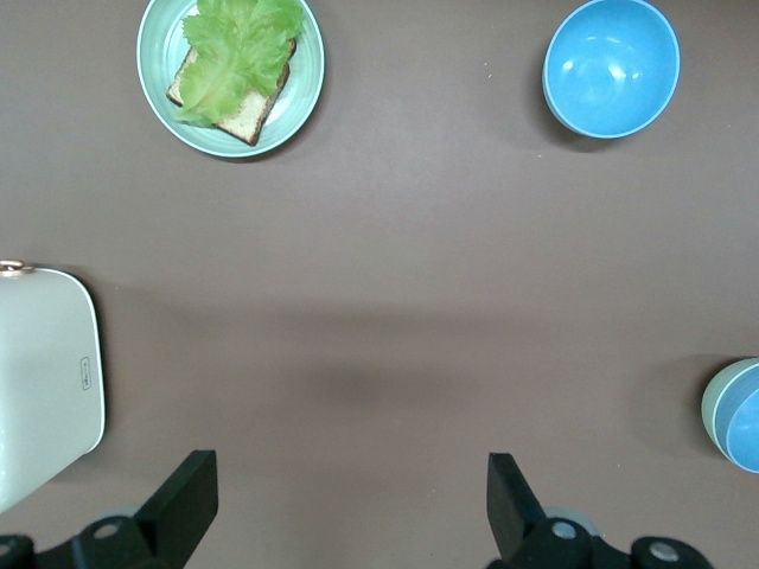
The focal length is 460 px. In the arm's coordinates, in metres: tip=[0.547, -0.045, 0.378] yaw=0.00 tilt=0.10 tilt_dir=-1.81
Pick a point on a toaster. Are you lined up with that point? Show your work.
Toaster: pixel (51, 366)
Spot straight below the gripper: (381, 284)
Gap right in the picture ≈ -0.334 m
Gap up in the picture ≈ -0.061 m
Picture right, in the arm's axes = (cos(yaw), sin(yaw)) = (cos(0.00), sin(0.00)) = (1.000, 0.000)
Picture up, in the arm's axes = (-sin(yaw), cos(yaw)) = (0.000, 1.000)
Move = gap right × picture right + gap up × picture up = -0.334 × (1.000, 0.000) + (-0.061) × (0.000, 1.000) = (-0.334, -0.061) m
New position = tip + move = (0.547, -0.045) + (-0.334, -0.061) = (0.213, -0.106) m
Distance to move = √((-0.334)² + (-0.061)²) = 0.340 m
Lined up (within 0.02 m)? 0.340 ≥ 0.02, so no
